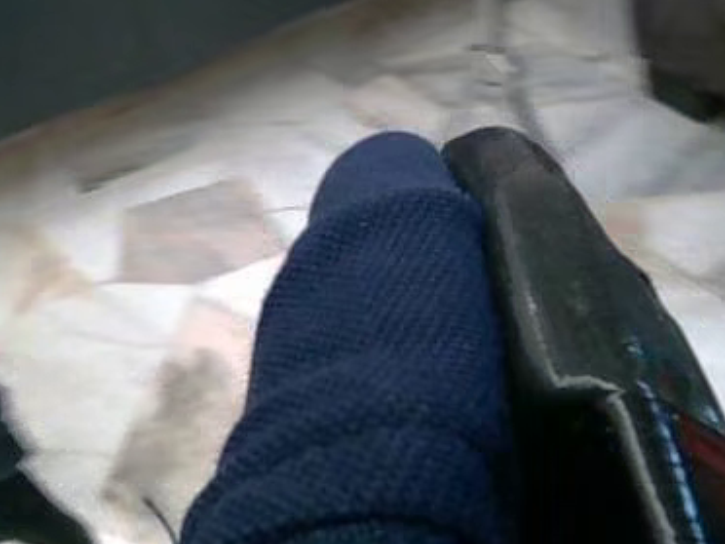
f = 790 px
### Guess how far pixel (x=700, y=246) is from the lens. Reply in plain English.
Along the camera's viewing axis, pixel (x=700, y=246) is 43.8 inches out.

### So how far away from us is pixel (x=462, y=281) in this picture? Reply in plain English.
The camera is separated from pixel (x=462, y=281) by 2.6 inches.

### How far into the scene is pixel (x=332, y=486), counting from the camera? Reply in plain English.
The distance from the camera to pixel (x=332, y=486) is 2.6 inches.

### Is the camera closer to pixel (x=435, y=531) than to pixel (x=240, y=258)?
Yes.

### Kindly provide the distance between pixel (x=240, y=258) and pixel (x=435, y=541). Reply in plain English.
The distance from pixel (x=240, y=258) to pixel (x=435, y=541) is 48.4 inches.

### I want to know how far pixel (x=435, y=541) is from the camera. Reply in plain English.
Looking through the camera, pixel (x=435, y=541) is about 2.6 inches away.

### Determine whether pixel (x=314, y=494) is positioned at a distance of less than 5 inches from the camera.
Yes.

